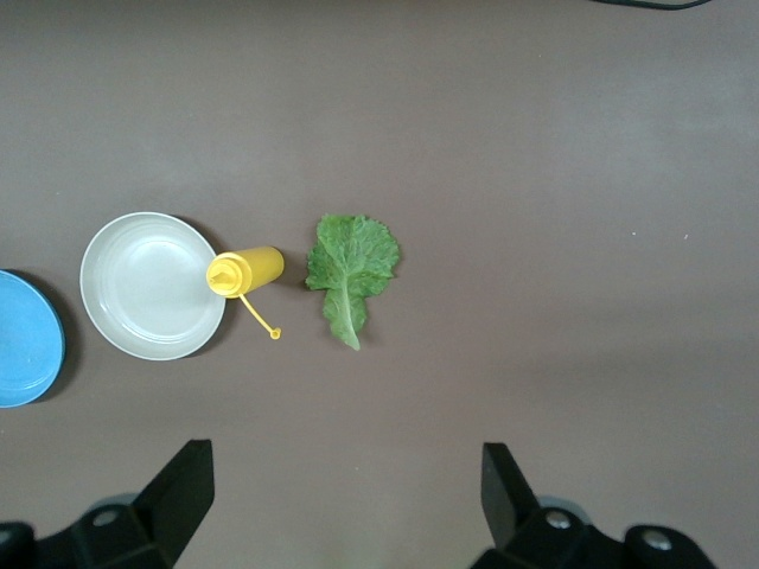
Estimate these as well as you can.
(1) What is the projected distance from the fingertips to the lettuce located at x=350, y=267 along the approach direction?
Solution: Around 43 centimeters to go.
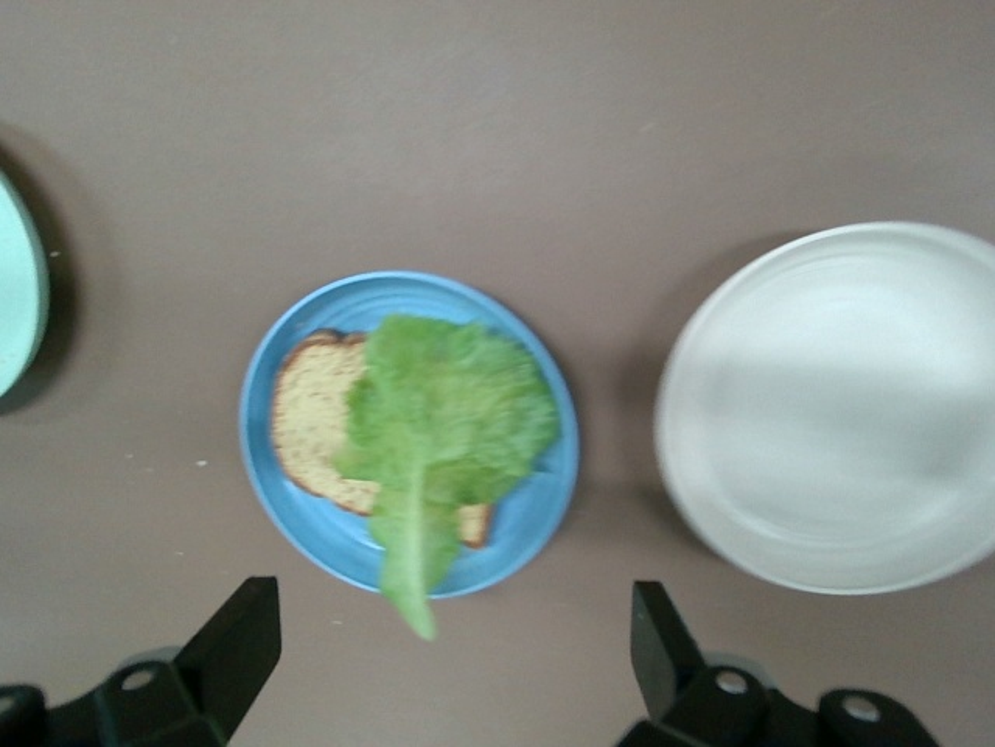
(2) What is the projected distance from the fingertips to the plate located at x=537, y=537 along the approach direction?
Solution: Around 18 centimeters to go.
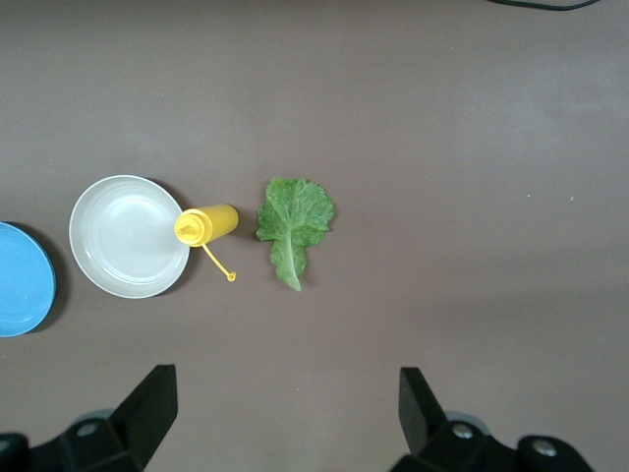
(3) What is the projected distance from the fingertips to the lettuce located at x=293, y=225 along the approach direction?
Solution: Around 43 centimeters to go.
